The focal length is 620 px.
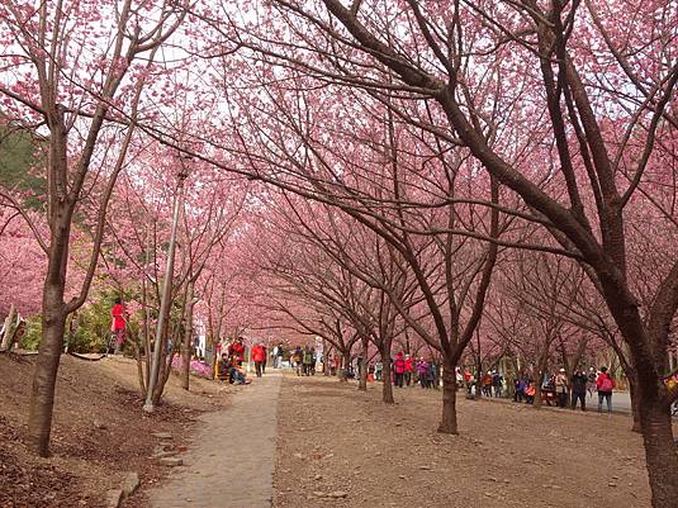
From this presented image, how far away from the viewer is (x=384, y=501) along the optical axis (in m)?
6.00

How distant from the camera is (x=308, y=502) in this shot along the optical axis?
6015 mm

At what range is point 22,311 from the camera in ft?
78.5

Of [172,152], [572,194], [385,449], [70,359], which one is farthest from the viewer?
[70,359]

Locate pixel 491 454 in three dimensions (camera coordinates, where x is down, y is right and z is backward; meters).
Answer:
(2.82, 2.14, -8.76)

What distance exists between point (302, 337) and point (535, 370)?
3434cm

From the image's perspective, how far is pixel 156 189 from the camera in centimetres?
1554

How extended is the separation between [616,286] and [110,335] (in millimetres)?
23720

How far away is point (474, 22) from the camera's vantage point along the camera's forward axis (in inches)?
273

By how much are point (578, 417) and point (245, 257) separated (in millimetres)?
11134

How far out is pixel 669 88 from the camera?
4.86 metres

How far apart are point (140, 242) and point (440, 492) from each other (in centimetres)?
927

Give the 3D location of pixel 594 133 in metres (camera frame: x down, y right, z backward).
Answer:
(-1.03, 2.19, -5.34)

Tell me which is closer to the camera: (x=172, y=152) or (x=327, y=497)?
(x=327, y=497)

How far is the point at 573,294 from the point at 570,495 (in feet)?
26.5

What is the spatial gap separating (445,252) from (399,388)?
15.9 meters

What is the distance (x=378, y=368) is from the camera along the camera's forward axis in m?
38.2

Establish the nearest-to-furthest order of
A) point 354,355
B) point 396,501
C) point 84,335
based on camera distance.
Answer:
point 396,501 → point 84,335 → point 354,355

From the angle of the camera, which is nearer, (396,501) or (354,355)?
(396,501)

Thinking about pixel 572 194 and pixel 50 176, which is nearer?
pixel 572 194

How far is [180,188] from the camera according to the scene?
42.0 ft

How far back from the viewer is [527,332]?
85.0ft

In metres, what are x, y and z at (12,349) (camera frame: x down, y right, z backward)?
(1.82, -6.27, -11.77)
